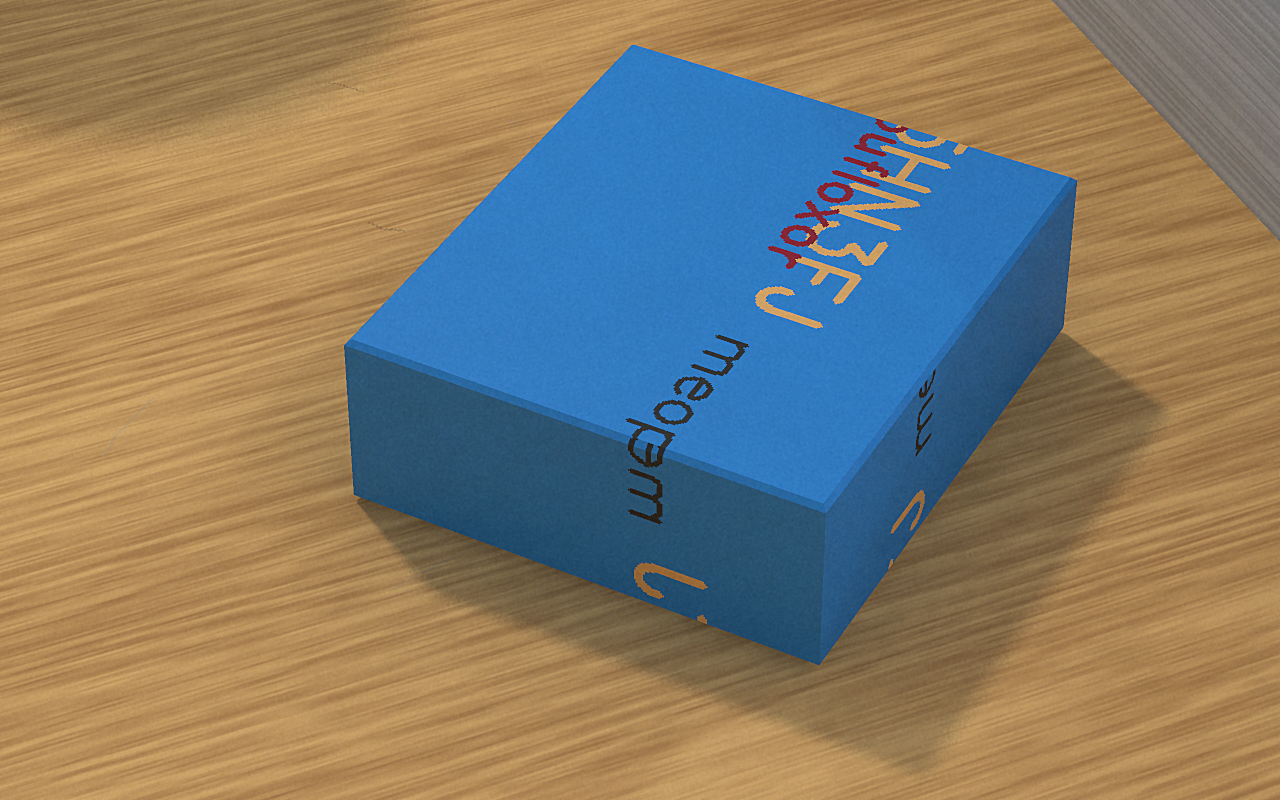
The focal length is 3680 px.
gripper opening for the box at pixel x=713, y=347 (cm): 8.2
